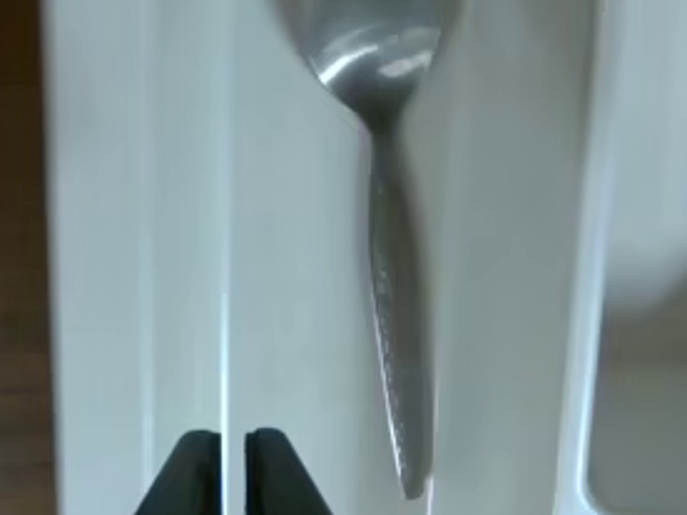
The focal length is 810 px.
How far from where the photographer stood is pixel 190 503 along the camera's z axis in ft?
0.245

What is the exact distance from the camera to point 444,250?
0.193 m

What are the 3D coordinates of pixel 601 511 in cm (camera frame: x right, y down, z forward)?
(4.8, 4.7, 16.4)

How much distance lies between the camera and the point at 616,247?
0.201 meters

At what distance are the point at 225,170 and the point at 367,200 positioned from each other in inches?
1.36

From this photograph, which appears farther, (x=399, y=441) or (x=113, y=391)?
(x=399, y=441)

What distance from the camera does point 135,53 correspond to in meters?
0.137

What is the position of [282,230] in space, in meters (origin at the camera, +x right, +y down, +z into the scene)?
(-0.015, -0.007, 0.195)

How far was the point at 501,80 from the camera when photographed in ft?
0.589

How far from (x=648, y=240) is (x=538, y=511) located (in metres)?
0.072

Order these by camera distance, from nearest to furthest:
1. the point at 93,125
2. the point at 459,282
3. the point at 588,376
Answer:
1. the point at 93,125
2. the point at 588,376
3. the point at 459,282

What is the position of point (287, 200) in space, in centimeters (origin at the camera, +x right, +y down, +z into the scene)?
(-1.4, -1.4, 19.3)

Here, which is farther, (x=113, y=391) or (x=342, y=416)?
(x=342, y=416)

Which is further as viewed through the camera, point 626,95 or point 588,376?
point 626,95

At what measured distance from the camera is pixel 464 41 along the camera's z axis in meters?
0.179

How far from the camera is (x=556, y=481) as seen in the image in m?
0.165

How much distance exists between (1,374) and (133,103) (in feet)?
0.315

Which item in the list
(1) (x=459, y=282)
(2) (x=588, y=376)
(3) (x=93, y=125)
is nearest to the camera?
(3) (x=93, y=125)

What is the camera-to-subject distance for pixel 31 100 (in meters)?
0.182

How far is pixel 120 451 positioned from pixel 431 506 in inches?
3.56

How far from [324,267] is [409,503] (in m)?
0.065

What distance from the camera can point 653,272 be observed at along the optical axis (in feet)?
0.667
